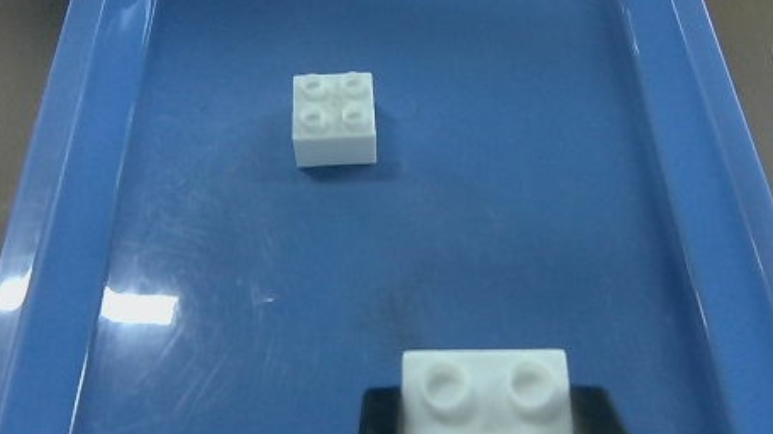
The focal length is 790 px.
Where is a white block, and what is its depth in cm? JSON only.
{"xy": [331, 102], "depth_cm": 31.3}
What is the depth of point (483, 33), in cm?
36.5
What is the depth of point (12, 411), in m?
0.236
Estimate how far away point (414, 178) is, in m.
0.316
